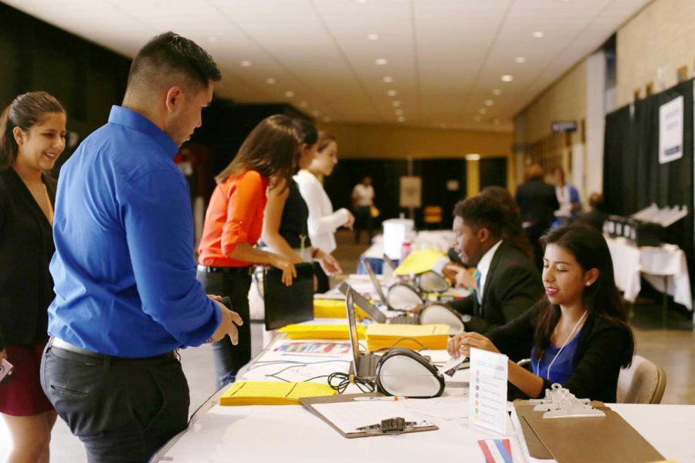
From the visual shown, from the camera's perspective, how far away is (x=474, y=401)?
175 cm

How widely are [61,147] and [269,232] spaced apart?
1168 mm

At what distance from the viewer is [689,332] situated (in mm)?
6672

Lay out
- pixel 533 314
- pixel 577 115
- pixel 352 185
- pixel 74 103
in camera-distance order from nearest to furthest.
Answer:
pixel 533 314
pixel 74 103
pixel 577 115
pixel 352 185

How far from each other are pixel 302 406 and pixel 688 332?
5687 mm

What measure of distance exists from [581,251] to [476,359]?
0.78 meters

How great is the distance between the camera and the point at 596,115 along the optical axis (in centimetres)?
1147

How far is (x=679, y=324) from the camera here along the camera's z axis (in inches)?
280

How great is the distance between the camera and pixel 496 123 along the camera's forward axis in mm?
23188

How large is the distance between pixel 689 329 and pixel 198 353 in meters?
4.41

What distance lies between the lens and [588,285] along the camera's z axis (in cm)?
232

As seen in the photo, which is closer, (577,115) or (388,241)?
(388,241)

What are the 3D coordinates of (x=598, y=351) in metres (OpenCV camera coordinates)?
(0.73, 0.35, 2.17)

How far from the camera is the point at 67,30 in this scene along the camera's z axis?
9.81 m

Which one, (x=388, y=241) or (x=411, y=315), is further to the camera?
(x=388, y=241)

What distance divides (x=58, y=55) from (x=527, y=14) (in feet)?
19.6

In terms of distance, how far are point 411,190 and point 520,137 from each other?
4.25 metres

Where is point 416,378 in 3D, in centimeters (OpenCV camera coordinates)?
(19, 41, 205)

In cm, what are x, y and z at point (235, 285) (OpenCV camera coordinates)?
(-46, 22, 309)

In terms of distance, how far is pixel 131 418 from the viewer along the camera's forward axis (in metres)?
1.60

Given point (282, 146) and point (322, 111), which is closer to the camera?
point (282, 146)

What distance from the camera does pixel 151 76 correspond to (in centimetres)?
165

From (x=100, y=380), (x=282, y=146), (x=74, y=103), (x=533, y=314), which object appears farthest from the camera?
(x=74, y=103)
